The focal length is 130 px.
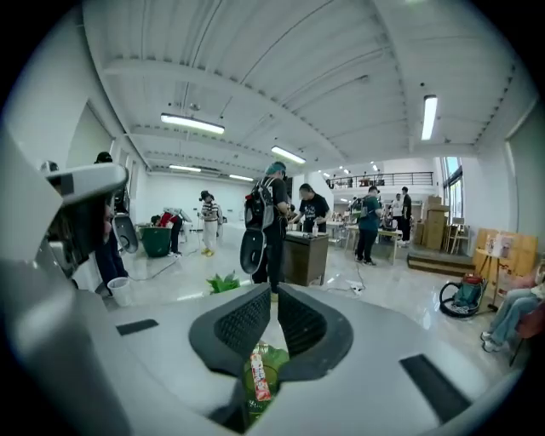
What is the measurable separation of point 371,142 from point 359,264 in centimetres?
295.9

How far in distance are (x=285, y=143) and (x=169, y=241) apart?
3.741m

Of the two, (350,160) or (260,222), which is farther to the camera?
(350,160)

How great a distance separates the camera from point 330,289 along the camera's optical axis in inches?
63.03

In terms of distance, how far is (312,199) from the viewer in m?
1.981

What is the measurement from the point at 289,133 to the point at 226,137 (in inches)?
63.47

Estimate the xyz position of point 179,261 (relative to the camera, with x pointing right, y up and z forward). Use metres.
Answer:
(-1.919, -0.847, 2.192)

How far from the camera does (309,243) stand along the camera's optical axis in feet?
4.658

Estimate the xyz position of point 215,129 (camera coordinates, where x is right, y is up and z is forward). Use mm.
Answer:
(-1112, 1690, 2004)

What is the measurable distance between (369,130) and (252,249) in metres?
3.280

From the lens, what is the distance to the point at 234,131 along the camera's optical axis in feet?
8.619

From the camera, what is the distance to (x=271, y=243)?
1.310 metres

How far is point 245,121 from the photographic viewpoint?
7.433 feet

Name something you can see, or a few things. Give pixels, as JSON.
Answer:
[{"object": "bowl", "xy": [271, 358]}]

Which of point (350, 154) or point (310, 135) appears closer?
point (310, 135)

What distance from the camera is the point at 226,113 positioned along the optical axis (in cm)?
198.5

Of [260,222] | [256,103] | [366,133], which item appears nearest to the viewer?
[260,222]

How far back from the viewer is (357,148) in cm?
292.3
